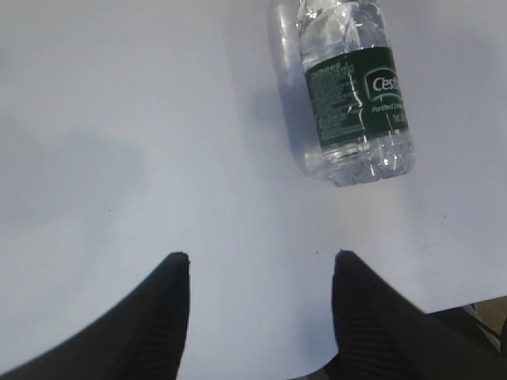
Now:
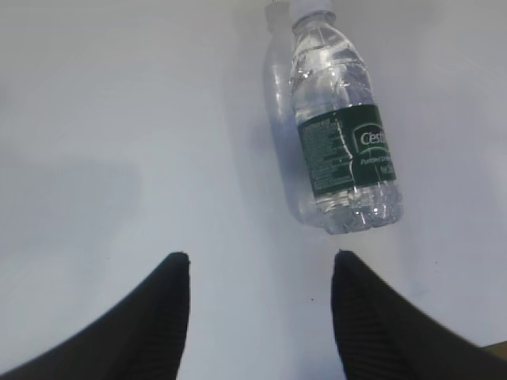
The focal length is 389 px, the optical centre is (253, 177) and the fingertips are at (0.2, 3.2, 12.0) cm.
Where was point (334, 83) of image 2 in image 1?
[344, 24]
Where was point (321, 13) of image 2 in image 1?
out of view
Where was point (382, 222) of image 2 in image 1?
[392, 173]
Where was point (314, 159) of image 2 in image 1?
[322, 107]
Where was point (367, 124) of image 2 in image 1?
[380, 69]
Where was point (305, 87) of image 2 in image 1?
[313, 29]
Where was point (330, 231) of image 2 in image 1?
[338, 183]
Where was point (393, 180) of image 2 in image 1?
[405, 129]
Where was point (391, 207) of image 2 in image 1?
[402, 158]
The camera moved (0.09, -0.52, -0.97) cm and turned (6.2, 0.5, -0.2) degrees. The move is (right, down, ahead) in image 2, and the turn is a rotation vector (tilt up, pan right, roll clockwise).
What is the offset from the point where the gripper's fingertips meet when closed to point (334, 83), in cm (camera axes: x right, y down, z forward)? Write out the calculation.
In image 1: (344, 24)
Lens distortion: small, but the parallax is too slight for a reliable depth
Depth by eye ≈ 26.7 cm
Right of the camera = (x - centre x) × depth / focal length = (334 - 253) × 26.7 / 389 = 5.6 cm
Down from the camera = (y - centre y) × depth / focal length = (83 - 177) × 26.7 / 389 = -6.5 cm
From the fingertips = (right, down, depth) - fingertips = (5.6, -6.5, 26.7) - (0.2, 3.2, 12.0) = (5.4, -9.7, 14.7) cm
Between the fingers? no
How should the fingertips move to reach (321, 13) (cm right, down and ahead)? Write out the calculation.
In image 1: out of view, so can't triangulate
Depth by eye ≈ 28.4 cm
Right of the camera = (x - centre x) × depth / focal length = (321 - 253) × 28.4 / 389 = 5.0 cm
Down from the camera = (y - centre y) × depth / focal length = (13 - 177) × 28.4 / 389 = -12.0 cm
From the fingertips = (right, down, depth) - fingertips = (5.0, -12.0, 28.4) - (0.2, 3.2, 12.0) = (4.8, -15.2, 16.4) cm
Between the fingers? no
